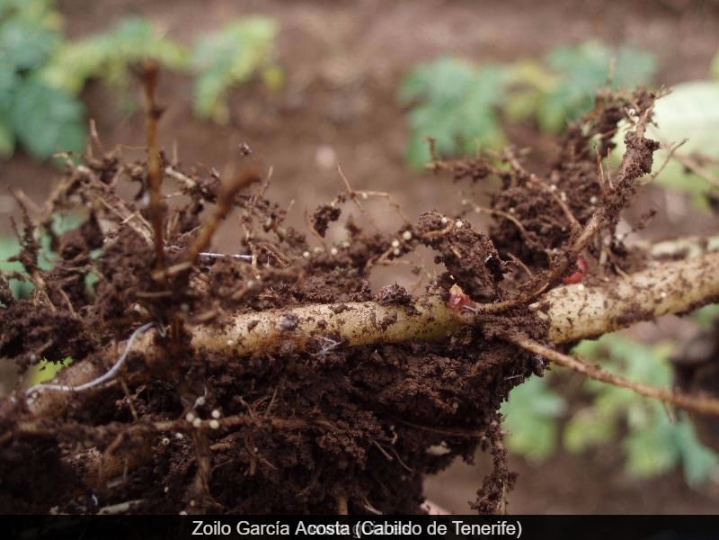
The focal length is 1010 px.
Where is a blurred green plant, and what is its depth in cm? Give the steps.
Position in the image: (511, 94)
Edge pixels: (409, 118), (655, 60)
Span in pixels = √((655 − 409)² + (118 − 60)²) = 253 px
Real span ≈ 30.0 cm
Distance from the camera = focal length × real span / span in pixels = 1010 × 30.0 / 253 = 119.8 cm
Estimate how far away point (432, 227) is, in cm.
41.2
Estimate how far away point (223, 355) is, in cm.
40.4
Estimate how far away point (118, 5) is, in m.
1.375
